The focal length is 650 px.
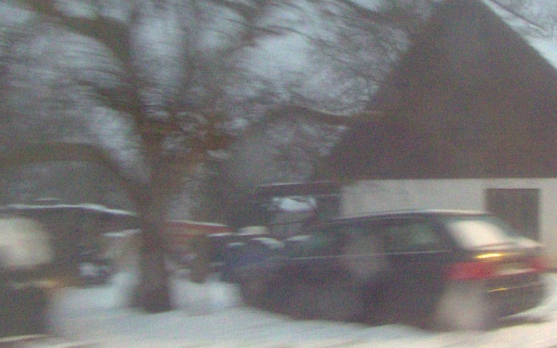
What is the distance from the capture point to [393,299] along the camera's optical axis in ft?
23.4

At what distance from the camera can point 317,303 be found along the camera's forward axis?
322 inches

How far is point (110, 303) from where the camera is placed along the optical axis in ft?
37.6

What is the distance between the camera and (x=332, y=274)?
7676 mm

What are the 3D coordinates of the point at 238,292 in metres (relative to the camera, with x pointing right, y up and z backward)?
(-0.59, -1.70, -9.59)

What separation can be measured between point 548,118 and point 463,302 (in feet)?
36.9

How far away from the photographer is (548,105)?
53.5 feet

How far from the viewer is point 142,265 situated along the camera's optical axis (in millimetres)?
9292

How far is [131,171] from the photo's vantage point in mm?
9234

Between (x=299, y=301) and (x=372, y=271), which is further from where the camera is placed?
(x=299, y=301)

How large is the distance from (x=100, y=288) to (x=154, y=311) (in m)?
5.29

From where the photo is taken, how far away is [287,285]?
28.5 ft

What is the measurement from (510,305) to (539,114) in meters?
10.9

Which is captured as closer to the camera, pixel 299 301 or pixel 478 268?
pixel 478 268

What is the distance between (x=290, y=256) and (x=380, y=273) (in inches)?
70.0

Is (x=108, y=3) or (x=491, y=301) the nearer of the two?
(x=108, y=3)

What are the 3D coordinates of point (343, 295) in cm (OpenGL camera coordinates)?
(78, -140, -768)

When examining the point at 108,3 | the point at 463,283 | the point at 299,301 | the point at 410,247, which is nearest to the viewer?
the point at 108,3

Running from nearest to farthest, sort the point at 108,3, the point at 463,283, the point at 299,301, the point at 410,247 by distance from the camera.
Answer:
1. the point at 108,3
2. the point at 463,283
3. the point at 410,247
4. the point at 299,301

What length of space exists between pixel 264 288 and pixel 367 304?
6.72 feet

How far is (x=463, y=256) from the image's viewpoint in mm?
6522

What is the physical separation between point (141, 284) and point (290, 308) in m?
2.29

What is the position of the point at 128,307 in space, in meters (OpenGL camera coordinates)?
(-2.19, -1.88, -9.44)
